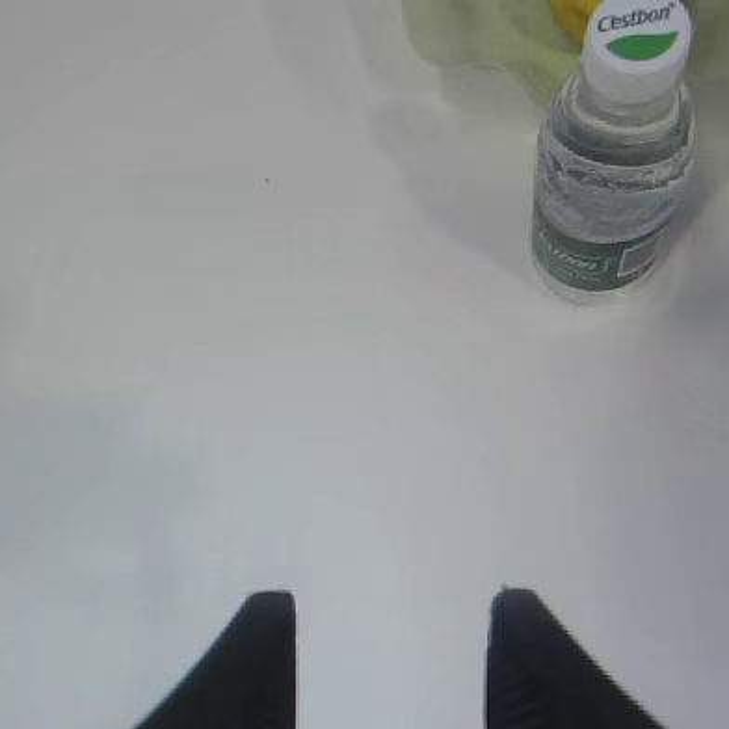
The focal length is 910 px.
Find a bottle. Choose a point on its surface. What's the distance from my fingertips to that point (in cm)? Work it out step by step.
Where the fingertips would meet: at (388, 658), depth: about 12.0 cm
Bottle: at (618, 131), depth: about 31.1 cm
Ahead = object depth - fingertip depth = 31.1 - 12.0 = 19.1 cm
Right of the fingertips: about 8.1 cm
Down from the fingertips: about -12.9 cm
Total distance = sqrt(ahead^2 + right^2 + down^2) = sqrt(19.1^2 + 8.1^2 + (-12.9)^2) = 24.4 cm
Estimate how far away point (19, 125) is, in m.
0.524
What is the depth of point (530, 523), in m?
0.425
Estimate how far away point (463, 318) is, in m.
0.454
